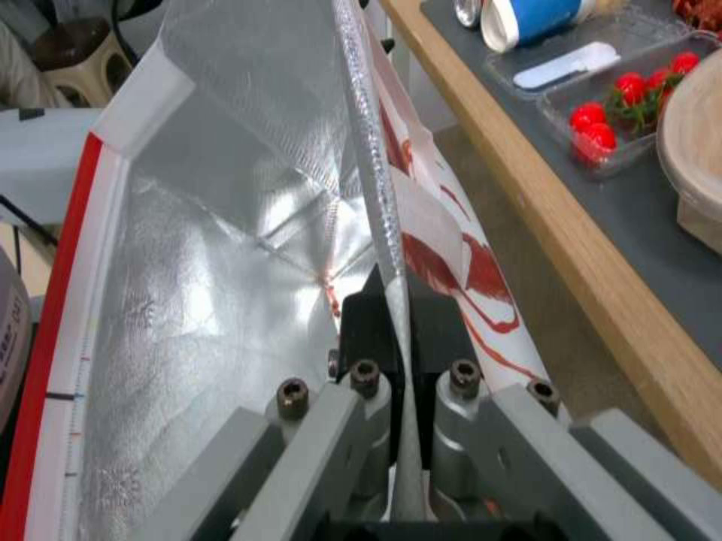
Is the camera closer to the surface at (681, 181) than to the surface at (581, 121)? Write 1 for yes and 0 for no.
1
What's the distance from my viewpoint to the table at (602, 300) in cm?
approximately 27.1 centimeters
I want to know how far the bag at (210, 226) is from the table at (602, 300). (in cm)
approximately 30.9 centimeters
